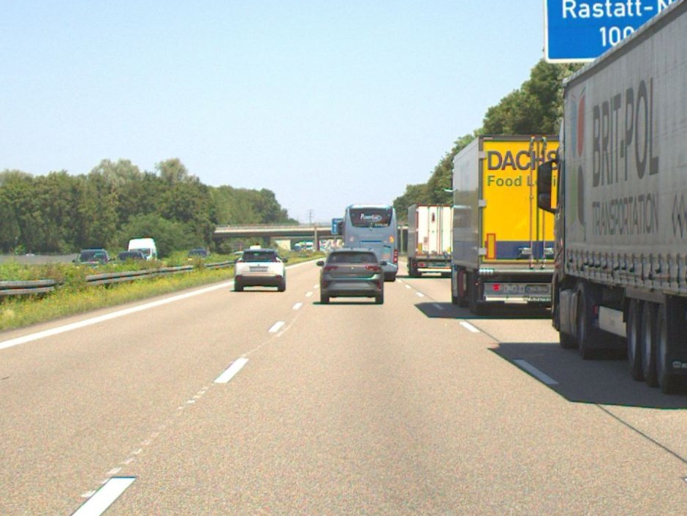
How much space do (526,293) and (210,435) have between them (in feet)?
110

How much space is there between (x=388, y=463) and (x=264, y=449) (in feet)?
5.37

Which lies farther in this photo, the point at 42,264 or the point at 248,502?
the point at 42,264

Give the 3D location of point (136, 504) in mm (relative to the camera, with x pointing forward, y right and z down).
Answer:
(14963, -1237, 1462)

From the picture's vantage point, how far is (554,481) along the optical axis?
16.5 m

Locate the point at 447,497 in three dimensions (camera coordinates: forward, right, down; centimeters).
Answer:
(1550, 64, 147)

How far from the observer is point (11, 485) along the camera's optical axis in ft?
52.7

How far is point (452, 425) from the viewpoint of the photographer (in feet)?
70.3

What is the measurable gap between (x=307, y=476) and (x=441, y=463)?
4.40ft

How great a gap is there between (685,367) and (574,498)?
1144 cm

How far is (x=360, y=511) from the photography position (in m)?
14.6

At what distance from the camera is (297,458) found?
1830 centimetres

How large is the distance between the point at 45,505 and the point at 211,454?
3580 millimetres

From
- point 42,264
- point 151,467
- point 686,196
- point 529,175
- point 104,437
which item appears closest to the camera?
point 151,467

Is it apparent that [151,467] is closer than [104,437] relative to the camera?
Yes

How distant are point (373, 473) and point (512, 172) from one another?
36.3 meters

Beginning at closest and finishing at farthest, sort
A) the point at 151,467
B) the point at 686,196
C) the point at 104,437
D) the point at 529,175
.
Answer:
the point at 151,467 < the point at 104,437 < the point at 686,196 < the point at 529,175

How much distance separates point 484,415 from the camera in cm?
2310

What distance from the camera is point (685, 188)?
25817mm

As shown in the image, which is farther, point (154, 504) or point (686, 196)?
point (686, 196)

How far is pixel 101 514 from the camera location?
14.3 meters

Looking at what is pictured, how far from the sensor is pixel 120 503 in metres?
15.0

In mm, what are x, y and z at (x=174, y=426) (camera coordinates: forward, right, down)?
(21239, -1433, 1418)
